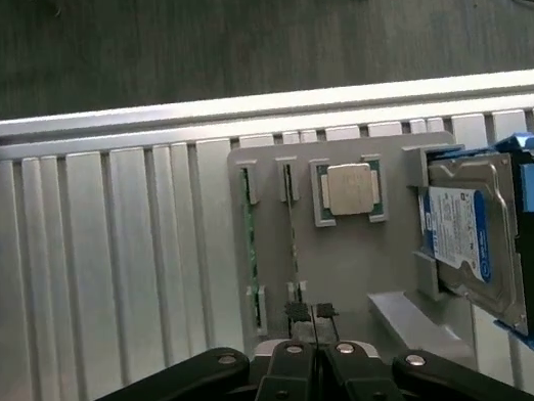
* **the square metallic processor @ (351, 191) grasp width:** 0.047 meters.
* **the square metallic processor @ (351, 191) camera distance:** 0.350 meters.
